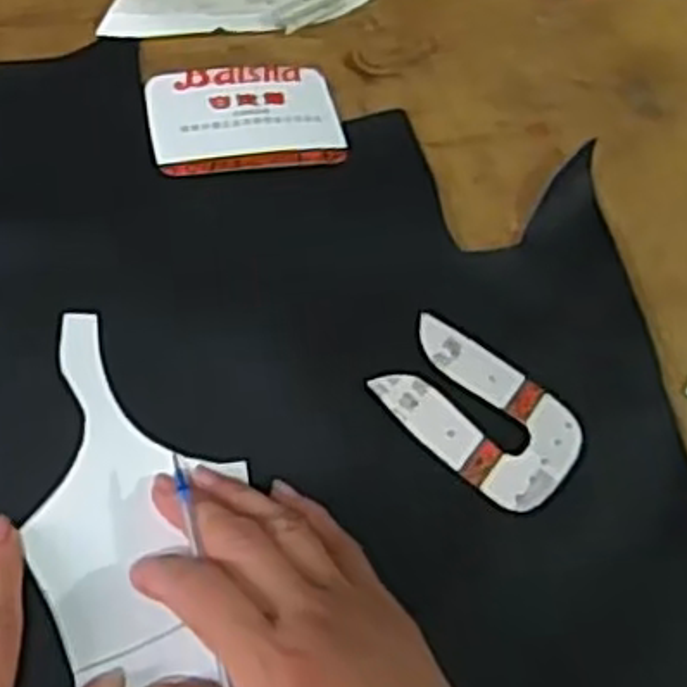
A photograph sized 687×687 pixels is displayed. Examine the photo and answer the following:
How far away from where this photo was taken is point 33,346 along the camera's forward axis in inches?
17.32

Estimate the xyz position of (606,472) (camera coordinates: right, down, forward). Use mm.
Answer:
(104, 49, 458)

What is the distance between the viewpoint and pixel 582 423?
462mm

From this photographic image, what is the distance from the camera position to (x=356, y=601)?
1.248ft

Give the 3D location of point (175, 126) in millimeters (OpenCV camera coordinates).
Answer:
(-80, -104, 484)

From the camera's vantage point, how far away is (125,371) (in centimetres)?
43.8

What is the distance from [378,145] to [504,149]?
0.062 metres

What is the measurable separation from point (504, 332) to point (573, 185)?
8.8 cm

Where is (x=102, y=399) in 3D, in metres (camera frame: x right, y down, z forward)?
(-0.099, 0.023, 0.425)

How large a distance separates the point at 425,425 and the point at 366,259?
8.0 cm

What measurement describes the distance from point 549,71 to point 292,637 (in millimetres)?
323

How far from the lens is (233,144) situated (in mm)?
483

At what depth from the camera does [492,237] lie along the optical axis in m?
0.493

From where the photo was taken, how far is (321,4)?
53.0cm

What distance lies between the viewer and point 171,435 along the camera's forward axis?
1.400 feet

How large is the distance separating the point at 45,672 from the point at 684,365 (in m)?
0.292

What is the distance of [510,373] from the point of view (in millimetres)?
462

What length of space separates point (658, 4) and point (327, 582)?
1.237 ft
